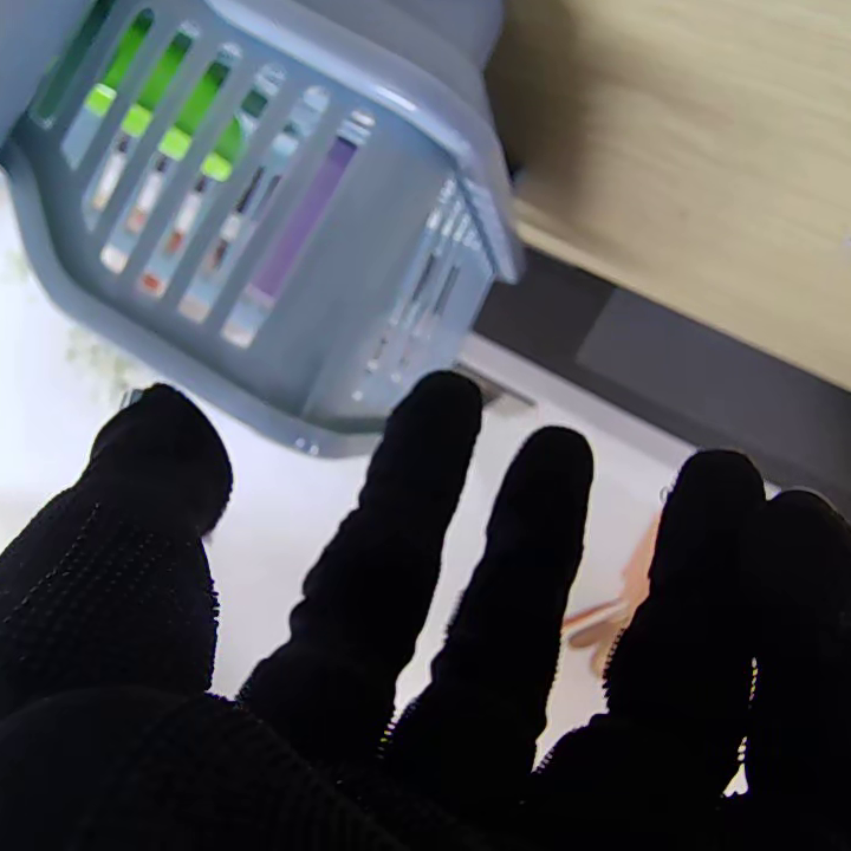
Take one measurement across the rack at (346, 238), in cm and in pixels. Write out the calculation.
Physical size ≈ 21.7 cm
Opposite edges: (20, 228), (511, 228)
Apparent size = 511 − 20 = 491 px
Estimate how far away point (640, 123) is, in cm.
29.3
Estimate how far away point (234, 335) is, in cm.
24.5
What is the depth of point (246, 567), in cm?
73.6
